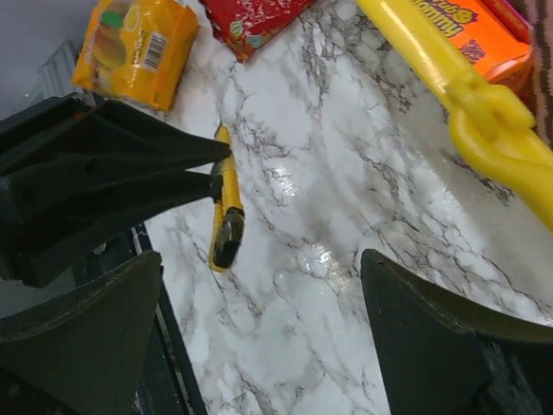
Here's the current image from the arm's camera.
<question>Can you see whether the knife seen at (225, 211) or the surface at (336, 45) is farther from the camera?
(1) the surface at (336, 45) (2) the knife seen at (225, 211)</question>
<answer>1</answer>
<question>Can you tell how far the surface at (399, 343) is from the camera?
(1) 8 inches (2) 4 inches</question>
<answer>2</answer>
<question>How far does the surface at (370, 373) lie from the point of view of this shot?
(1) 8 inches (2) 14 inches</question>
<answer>2</answer>
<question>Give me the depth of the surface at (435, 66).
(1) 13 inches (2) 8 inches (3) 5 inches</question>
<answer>3</answer>
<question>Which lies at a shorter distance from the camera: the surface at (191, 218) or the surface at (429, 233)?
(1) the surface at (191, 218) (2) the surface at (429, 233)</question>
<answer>2</answer>
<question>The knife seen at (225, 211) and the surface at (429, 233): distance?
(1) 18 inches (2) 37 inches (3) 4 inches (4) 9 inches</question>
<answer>4</answer>
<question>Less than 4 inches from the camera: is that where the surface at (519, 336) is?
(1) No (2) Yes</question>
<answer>2</answer>
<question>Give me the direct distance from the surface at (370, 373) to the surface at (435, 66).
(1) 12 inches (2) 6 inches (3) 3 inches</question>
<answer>1</answer>
